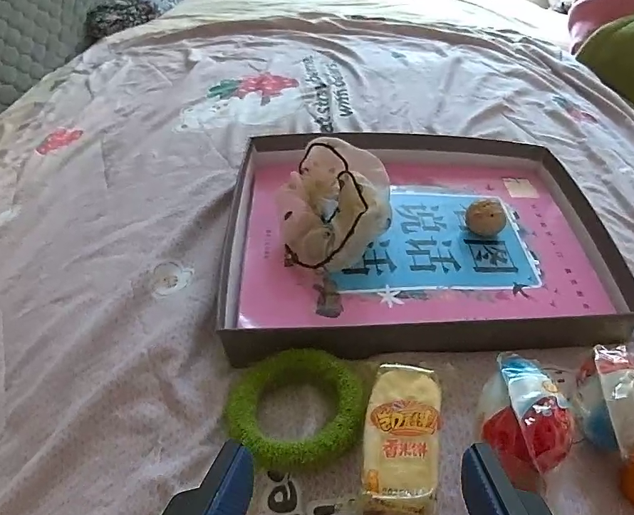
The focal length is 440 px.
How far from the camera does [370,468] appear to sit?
18.8 cm

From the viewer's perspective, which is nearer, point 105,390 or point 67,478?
point 67,478

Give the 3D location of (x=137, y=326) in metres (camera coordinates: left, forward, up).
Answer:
(0.123, 0.277, -0.043)

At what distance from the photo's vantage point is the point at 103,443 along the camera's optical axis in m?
0.22

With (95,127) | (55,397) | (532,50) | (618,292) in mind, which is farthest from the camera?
(532,50)

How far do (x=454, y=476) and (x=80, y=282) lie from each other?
0.976ft

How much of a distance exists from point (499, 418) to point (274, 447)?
0.372ft

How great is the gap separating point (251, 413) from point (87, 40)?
1.23 m

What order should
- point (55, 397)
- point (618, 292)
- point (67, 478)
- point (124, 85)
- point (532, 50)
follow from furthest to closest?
point (532, 50)
point (124, 85)
point (618, 292)
point (55, 397)
point (67, 478)

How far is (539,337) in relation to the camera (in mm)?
259

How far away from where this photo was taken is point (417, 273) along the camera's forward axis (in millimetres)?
314

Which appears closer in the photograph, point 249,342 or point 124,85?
point 249,342

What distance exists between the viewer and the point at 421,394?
0.709ft

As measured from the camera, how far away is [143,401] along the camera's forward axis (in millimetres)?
238

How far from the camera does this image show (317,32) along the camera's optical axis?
0.74 metres

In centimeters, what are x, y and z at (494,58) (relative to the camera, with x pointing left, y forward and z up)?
(-29.4, 66.5, 36.2)

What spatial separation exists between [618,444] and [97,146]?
0.55 metres

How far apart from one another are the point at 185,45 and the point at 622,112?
0.73 meters

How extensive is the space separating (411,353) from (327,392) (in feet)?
0.19

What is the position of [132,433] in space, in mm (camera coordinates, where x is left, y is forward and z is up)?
(110, 222, -96)

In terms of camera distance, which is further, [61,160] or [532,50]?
[532,50]

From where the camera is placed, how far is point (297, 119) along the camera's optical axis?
484 millimetres

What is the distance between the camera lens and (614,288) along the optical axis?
0.29m
